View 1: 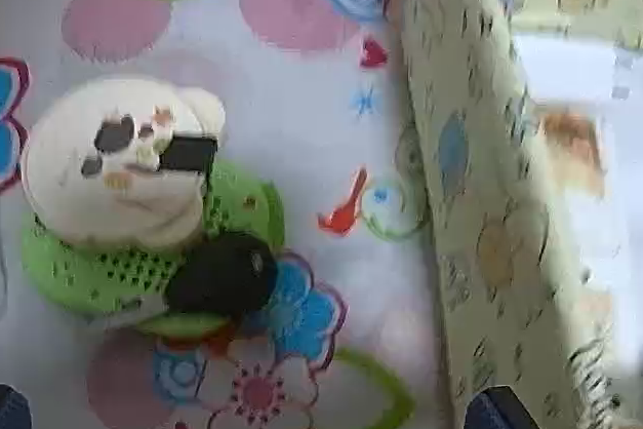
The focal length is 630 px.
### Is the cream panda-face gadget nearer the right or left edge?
Left

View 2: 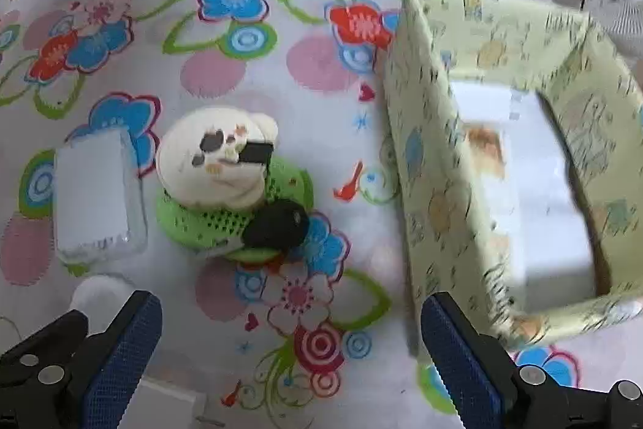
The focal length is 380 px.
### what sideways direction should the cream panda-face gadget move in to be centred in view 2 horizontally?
Right

